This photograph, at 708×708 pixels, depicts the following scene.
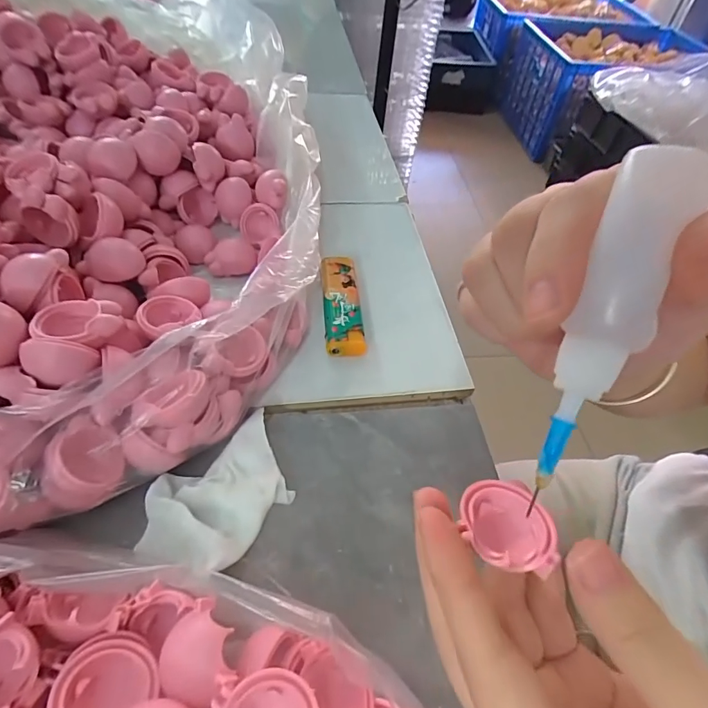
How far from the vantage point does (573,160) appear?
1566 millimetres

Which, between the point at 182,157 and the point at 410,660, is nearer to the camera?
the point at 410,660

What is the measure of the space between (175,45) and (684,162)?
491 millimetres

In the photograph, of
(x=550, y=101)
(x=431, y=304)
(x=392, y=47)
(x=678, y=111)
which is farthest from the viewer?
(x=550, y=101)

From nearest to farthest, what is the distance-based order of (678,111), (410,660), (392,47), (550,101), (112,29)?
1. (410,660)
2. (112,29)
3. (678,111)
4. (392,47)
5. (550,101)

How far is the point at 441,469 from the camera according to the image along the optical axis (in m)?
0.220

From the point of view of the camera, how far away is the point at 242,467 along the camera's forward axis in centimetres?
20.1

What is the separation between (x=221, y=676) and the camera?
135 mm

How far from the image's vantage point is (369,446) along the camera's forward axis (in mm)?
226

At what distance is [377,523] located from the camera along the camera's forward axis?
20.1 centimetres

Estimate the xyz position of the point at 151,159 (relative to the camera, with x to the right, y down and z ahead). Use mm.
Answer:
(-130, -125, 278)

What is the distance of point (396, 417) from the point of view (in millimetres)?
237

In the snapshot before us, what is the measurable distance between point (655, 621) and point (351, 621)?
108mm

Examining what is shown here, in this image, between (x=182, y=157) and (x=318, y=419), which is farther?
(x=182, y=157)

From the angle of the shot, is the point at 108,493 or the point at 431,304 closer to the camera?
the point at 108,493

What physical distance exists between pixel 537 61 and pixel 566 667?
272.4 cm

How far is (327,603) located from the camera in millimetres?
179

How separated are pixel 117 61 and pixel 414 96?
60.53 inches

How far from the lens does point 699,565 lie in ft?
0.891

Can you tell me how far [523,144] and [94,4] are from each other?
2.198 meters

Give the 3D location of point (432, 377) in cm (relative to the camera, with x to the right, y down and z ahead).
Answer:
(4.6, 1.4, 25.3)

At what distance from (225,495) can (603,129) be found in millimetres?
1602

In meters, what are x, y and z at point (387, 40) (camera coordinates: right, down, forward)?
(0.106, -0.982, 1.352)
